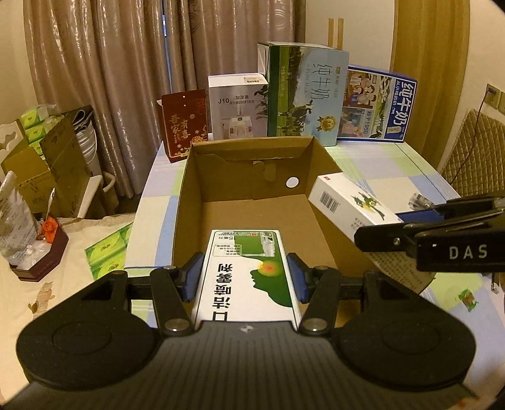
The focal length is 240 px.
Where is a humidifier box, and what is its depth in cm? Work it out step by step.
Location: (237, 107)
Endpoints: (207, 107), (267, 105)
Size in pixels = √((267 - 207)² + (107 - 105)²) = 60 px
Physical size ≈ 13.7 cm
Depth = focal length · physical size / size in pixels = 240 · 13.7 / 60 = 54.8 cm
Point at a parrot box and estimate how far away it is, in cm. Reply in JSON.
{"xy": [350, 205], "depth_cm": 16.9}
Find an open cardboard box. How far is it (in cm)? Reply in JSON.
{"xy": [252, 202], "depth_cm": 45.2}
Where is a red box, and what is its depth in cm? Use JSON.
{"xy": [185, 125], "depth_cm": 52.5}
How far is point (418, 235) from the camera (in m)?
0.10
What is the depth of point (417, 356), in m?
0.04
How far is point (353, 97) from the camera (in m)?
0.57
